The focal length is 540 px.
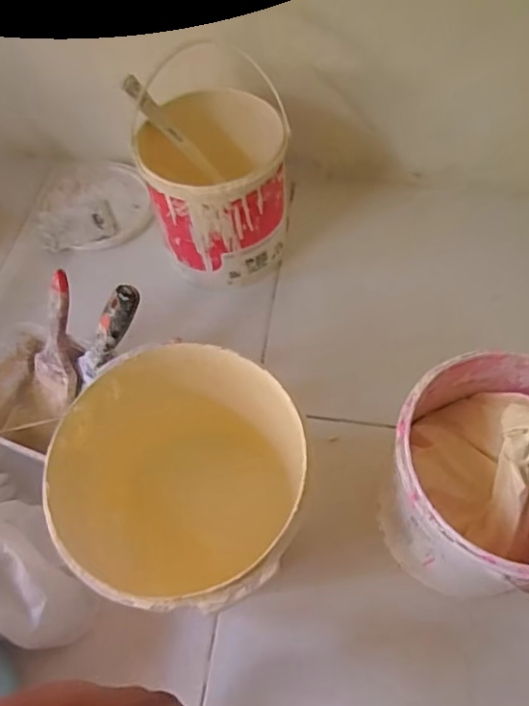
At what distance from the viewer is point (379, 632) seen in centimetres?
52.1

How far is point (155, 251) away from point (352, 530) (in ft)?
1.524

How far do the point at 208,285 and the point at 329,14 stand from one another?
1.207 ft

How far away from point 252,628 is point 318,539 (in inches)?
4.23

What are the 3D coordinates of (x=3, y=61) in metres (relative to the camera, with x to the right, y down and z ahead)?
(-0.391, -0.437, 0.806)

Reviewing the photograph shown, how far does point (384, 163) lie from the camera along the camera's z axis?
2.598 feet

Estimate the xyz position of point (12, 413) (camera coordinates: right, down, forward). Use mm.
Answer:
(-310, 74, 661)

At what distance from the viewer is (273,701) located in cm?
50.1

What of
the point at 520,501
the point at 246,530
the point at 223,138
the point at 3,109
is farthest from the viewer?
the point at 3,109

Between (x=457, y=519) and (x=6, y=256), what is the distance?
67.0 centimetres

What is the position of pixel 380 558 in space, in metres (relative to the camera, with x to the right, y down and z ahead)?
(0.119, 0.211, 0.553)

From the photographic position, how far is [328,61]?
706 millimetres

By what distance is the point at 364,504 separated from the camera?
1.889 ft

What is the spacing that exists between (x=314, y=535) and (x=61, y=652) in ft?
0.926

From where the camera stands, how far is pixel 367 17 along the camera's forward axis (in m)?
0.663

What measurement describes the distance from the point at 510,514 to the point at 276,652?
25.7 cm

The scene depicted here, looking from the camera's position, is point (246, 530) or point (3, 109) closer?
point (246, 530)

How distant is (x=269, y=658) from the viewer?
0.516 metres

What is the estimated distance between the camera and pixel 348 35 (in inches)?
26.82

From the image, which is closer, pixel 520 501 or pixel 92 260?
pixel 520 501

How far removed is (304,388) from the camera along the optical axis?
29.07 inches

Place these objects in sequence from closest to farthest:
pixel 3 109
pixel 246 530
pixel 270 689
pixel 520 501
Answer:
pixel 520 501 → pixel 270 689 → pixel 246 530 → pixel 3 109
